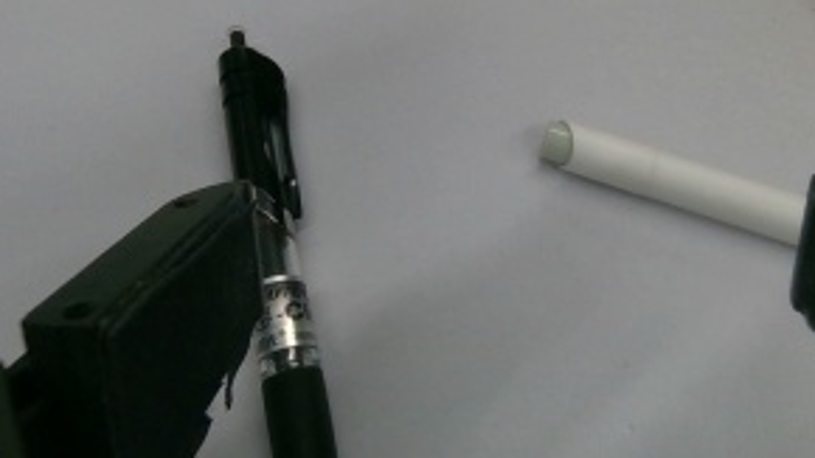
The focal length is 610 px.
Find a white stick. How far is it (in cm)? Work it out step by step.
Location: (675, 178)
Edge pixels: (666, 204), (680, 158)
Span in the image = sqrt((680 - 666)^2 + (204 - 158)^2) = 48 px
True span: about 1.3 cm
Distance from the camera = focal length * true span / span in the image = 610 * 1.3 / 48 = 16.5 cm
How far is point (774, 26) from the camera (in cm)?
21.0
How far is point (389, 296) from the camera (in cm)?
13.9
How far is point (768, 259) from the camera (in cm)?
15.7
